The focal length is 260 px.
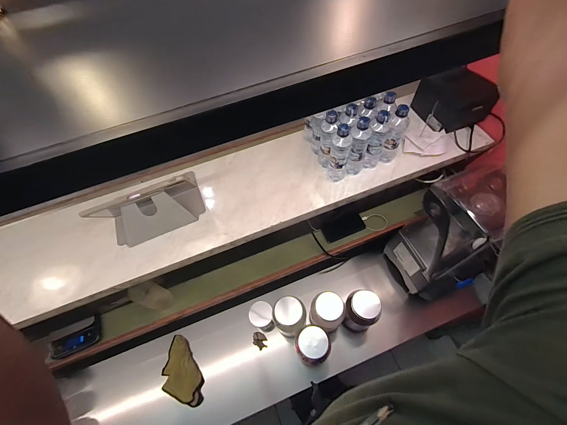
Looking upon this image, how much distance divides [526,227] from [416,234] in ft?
2.748

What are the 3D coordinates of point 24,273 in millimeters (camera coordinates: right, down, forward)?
(-798, 187, 788)

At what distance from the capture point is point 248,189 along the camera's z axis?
800 mm

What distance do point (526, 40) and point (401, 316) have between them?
1150 mm

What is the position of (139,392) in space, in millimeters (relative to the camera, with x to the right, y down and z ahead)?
(-650, 812, 1152)

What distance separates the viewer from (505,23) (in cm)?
23.8

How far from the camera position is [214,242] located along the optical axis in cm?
73.3

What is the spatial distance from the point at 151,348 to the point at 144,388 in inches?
6.35

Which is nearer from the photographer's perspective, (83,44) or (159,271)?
(83,44)

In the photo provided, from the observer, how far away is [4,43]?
355 millimetres

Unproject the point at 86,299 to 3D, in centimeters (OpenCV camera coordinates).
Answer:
(-52.0, 22.9, 67.6)

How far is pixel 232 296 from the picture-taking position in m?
0.938

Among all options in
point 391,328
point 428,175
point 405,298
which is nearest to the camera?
point 428,175

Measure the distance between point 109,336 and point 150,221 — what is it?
1.505 feet

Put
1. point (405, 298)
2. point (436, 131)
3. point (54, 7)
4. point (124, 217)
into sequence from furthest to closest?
point (405, 298) → point (436, 131) → point (124, 217) → point (54, 7)

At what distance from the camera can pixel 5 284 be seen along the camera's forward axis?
0.750 meters

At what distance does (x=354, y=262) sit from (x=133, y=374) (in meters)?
1.203

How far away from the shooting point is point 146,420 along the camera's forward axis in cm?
113.4

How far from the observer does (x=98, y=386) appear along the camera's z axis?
1104 mm

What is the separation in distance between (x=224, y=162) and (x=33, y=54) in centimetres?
50.1

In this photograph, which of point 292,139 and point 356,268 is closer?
point 292,139

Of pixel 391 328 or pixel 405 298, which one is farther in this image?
pixel 391 328

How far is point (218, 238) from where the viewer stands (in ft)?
2.423
